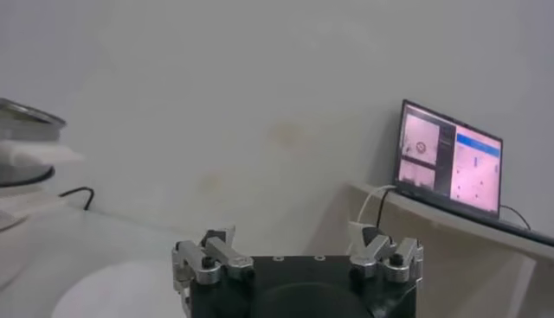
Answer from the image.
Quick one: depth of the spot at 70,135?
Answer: 0.666 m
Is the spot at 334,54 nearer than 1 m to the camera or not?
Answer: Yes
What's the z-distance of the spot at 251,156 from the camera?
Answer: 0.738 m
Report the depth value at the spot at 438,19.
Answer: 0.812 m
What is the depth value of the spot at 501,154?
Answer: 0.859 m
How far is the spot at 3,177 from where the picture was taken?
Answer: 0.301 m
